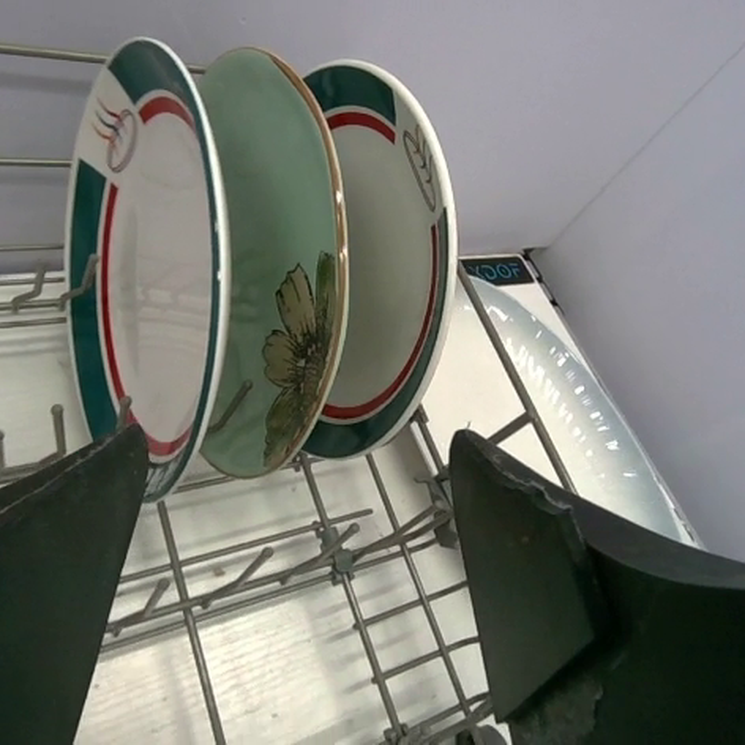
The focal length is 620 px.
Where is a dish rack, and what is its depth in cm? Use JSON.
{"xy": [224, 595], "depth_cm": 32.4}
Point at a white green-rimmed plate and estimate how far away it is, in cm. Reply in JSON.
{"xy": [149, 215], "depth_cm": 29.4}
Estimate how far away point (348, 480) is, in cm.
39.1
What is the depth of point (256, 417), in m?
0.292
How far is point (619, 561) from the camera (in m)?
0.073
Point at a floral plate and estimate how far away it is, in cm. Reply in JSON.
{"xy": [275, 141], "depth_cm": 25.7}
